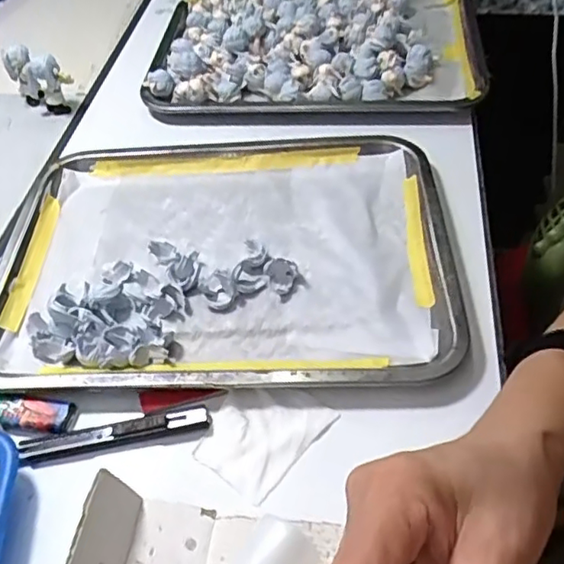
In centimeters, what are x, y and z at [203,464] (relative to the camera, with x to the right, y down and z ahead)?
(-4.9, 11.4, 38.1)

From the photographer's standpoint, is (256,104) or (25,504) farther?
(256,104)

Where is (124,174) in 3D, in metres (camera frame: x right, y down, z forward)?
(-0.145, -0.099, 0.557)

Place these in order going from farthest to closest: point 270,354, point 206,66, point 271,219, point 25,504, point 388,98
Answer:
1. point 206,66
2. point 388,98
3. point 271,219
4. point 270,354
5. point 25,504

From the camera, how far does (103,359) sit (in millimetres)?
414

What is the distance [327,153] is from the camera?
54.2cm

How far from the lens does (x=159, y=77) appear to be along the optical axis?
0.604 metres

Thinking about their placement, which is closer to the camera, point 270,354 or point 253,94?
point 270,354

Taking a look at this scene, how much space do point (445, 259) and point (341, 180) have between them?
0.408 ft

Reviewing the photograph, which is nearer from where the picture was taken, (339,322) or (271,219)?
(339,322)

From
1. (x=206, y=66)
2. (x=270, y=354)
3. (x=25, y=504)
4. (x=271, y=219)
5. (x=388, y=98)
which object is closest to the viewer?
(x=25, y=504)

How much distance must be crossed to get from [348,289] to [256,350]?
8.4 centimetres

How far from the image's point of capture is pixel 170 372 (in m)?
0.406

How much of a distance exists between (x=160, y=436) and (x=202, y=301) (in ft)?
0.357

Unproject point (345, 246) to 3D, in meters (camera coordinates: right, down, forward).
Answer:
(0.050, -0.028, 0.483)

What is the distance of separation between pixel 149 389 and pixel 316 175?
242 millimetres

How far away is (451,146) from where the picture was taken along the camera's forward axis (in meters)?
0.546

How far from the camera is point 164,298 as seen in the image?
1.482ft

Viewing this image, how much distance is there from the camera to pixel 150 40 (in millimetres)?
754

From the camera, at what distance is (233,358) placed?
426 millimetres

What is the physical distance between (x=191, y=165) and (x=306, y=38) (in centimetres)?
18.9

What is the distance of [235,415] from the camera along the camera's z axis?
400mm

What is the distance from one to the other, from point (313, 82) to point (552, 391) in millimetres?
397
